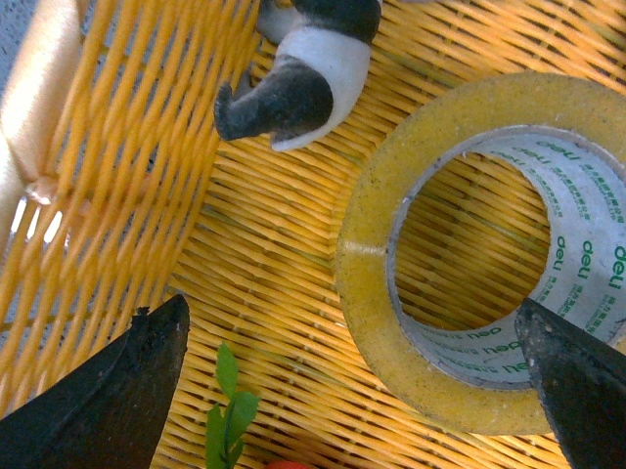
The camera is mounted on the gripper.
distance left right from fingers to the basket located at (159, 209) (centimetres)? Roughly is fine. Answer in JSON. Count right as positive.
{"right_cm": -7}
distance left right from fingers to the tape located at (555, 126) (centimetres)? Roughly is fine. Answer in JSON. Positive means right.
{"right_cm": 6}
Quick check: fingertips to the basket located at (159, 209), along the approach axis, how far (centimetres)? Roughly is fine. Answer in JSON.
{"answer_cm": 5}
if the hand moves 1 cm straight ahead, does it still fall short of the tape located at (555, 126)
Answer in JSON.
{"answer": true}
